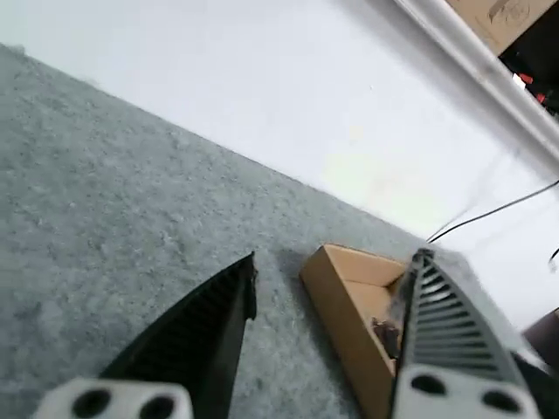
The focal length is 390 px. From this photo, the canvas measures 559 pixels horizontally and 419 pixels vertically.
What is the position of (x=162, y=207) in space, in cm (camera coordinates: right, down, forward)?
(-9.6, -0.3, 32.3)

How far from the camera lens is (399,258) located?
0.565 metres

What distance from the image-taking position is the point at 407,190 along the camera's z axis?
0.620m

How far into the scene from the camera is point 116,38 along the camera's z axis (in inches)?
14.99

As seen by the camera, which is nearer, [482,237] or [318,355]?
[318,355]

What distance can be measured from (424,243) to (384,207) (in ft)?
0.410

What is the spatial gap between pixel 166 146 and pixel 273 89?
143 mm

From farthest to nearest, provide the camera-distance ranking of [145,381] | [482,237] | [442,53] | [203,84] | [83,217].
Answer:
[482,237] → [442,53] → [203,84] → [83,217] → [145,381]

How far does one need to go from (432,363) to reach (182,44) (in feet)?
1.301

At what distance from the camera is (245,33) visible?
0.406 metres

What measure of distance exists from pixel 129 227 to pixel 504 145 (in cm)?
56.9

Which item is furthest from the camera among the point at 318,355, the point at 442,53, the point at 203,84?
the point at 442,53

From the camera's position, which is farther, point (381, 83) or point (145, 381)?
point (381, 83)

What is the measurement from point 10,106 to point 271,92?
0.256 meters

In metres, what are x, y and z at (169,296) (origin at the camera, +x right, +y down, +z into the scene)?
(-0.073, 0.057, 0.261)

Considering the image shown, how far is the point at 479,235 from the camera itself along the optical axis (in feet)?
2.448

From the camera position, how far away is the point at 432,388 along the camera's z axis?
0.075 metres

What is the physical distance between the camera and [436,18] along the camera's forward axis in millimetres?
438

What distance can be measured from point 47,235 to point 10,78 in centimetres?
16.8

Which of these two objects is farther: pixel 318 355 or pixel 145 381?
pixel 318 355

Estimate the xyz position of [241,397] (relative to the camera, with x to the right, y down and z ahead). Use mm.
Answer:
(-23, 113, 239)

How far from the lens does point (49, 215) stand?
25.0cm

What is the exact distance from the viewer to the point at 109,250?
0.259 meters
